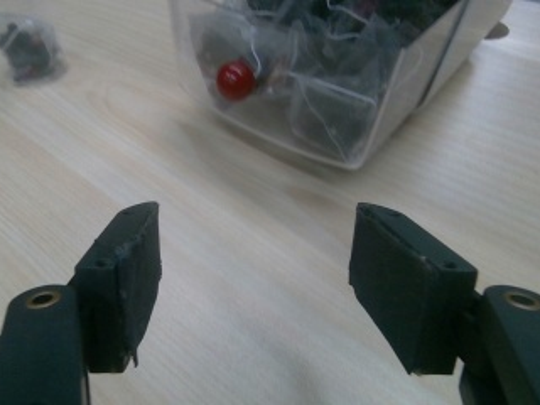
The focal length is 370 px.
Operator: Would the cup be in the half of this photo touching the neighbouring image if the neighbour went on the left?
Robot: Yes.
Operator: Which horizontal direction in the image must a gripper holding the red knob go to deliver it to the cup, left or right?
Robot: Left.
